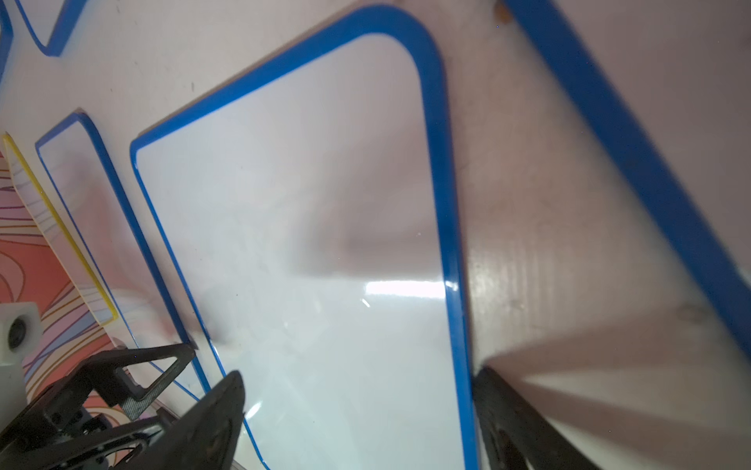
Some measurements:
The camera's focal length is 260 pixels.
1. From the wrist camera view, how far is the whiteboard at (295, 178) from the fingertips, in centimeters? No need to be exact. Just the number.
8
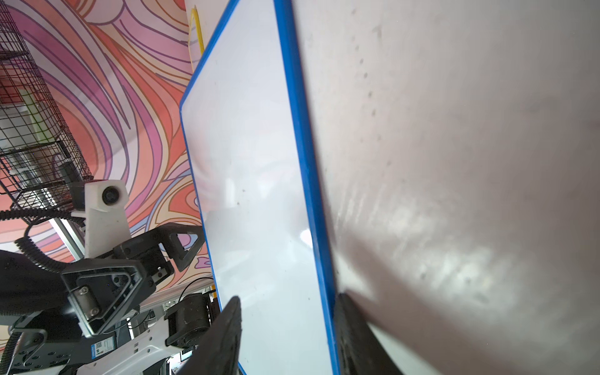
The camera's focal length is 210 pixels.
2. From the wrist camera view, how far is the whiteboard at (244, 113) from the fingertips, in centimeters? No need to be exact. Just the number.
10
